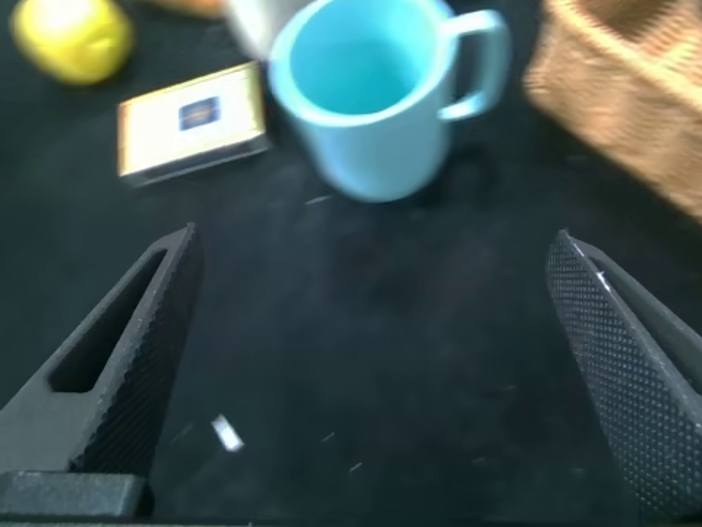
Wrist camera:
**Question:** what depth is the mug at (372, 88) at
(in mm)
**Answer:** It's roughly 275 millimetres from the lens.

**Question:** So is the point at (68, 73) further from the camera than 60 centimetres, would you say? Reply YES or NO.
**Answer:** NO.

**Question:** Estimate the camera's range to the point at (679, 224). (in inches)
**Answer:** About 10.1 inches.

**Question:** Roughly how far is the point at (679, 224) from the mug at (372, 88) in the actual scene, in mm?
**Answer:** Close to 183 millimetres.

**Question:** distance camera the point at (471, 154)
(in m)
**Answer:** Somewhere near 0.294 metres.

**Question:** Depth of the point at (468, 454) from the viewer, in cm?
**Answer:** Around 24.0 centimetres.

